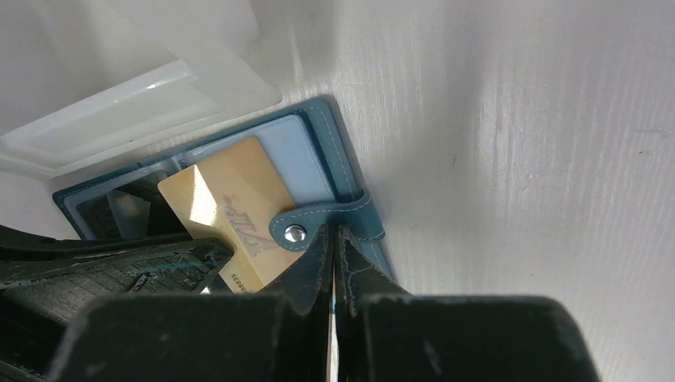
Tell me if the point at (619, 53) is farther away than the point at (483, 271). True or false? false
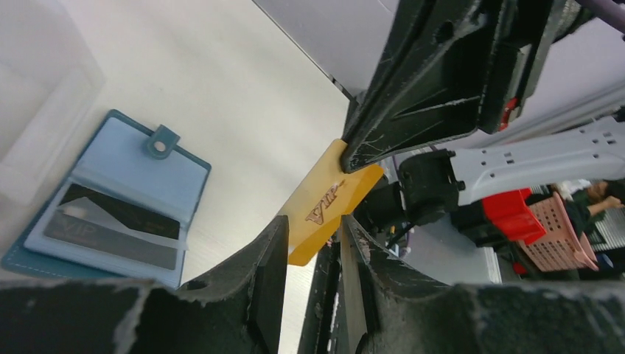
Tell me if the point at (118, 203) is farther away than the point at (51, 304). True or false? true
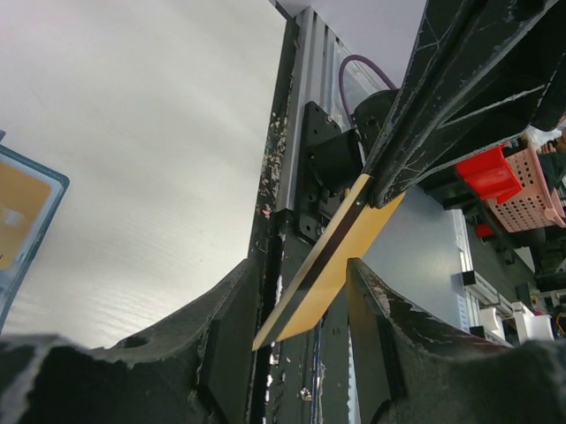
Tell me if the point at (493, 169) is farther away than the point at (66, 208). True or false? true
